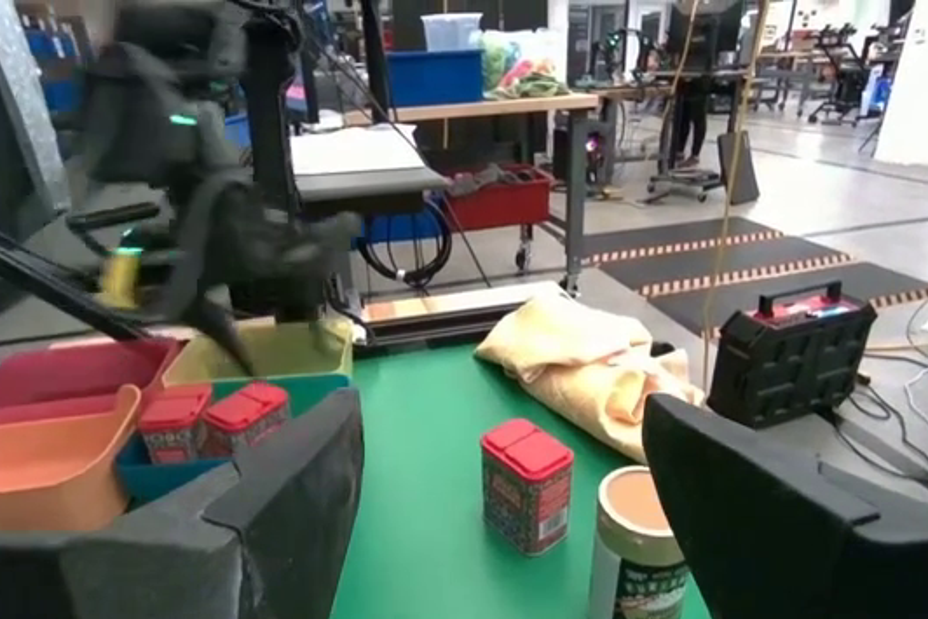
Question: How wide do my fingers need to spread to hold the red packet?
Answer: 7.2 cm

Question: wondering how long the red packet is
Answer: 10.4 cm

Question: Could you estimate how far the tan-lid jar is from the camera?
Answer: 31.1 cm

